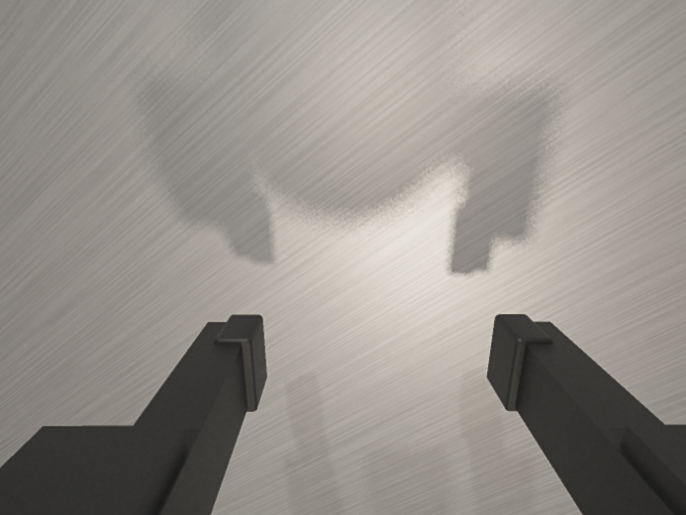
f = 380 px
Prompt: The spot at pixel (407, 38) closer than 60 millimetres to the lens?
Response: No.

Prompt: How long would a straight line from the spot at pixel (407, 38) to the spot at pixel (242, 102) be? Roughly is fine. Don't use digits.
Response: Sixty millimetres.

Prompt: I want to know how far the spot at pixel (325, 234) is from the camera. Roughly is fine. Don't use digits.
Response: One hundred forty-eight millimetres.

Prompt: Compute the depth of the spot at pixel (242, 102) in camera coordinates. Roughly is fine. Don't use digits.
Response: One hundred thirty-three millimetres.

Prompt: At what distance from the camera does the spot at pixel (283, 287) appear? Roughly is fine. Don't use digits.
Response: One hundred fifty-eight millimetres.

